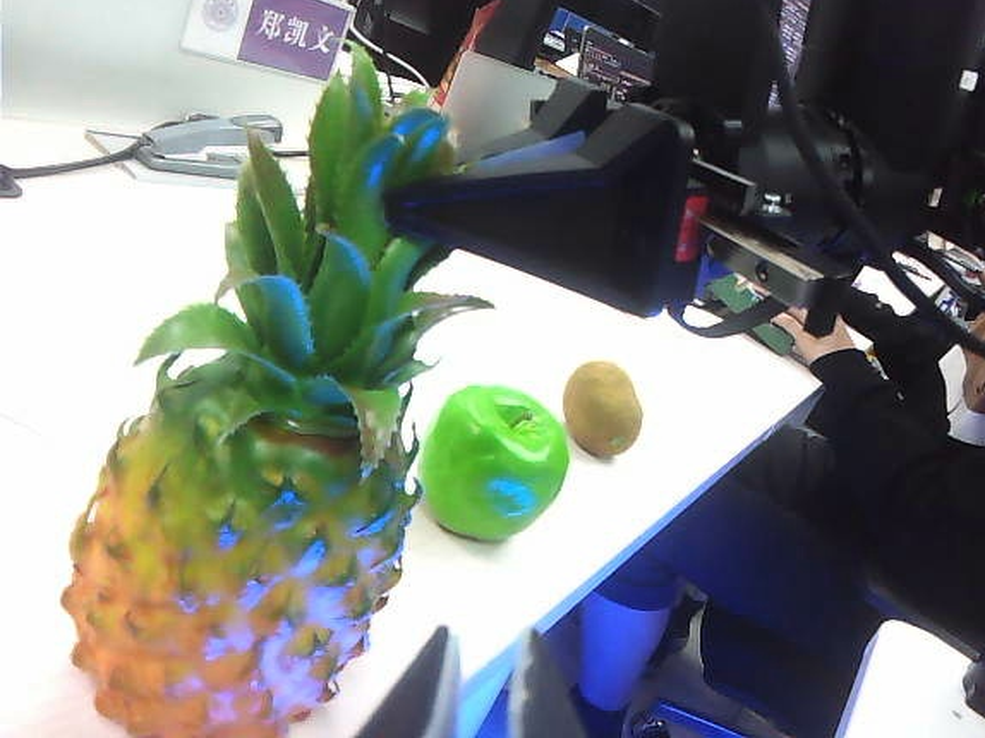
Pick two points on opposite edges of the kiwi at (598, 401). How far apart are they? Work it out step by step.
True span: about 6.8 cm
Edges: (584, 364), (618, 453)
Apparent span = sqrt((618 - 584)^2 + (453 - 364)^2) = 95 px
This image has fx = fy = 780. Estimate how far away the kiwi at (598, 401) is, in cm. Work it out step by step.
Distance = focal length * true span / apparent span = 780 * 6.8 / 95 = 55.8 cm
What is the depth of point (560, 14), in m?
1.32
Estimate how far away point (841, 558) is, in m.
0.92
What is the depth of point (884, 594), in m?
0.87
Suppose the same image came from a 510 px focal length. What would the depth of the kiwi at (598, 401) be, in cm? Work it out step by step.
Distance = focal length * true span / apparent span = 510 * 6.8 / 95 = 36.5 cm
